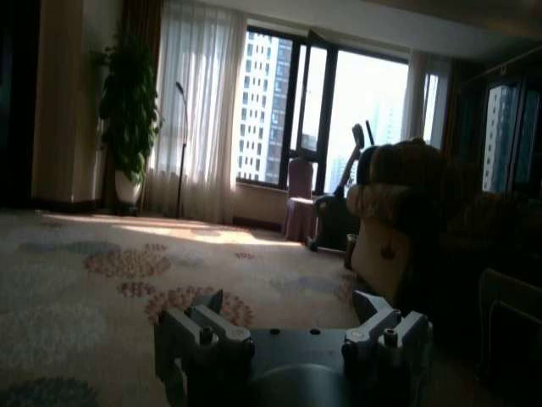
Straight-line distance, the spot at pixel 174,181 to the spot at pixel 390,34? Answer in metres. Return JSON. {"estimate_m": 3.387}
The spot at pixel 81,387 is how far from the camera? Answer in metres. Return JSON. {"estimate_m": 0.877}
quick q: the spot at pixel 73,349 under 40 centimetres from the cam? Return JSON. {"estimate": false}
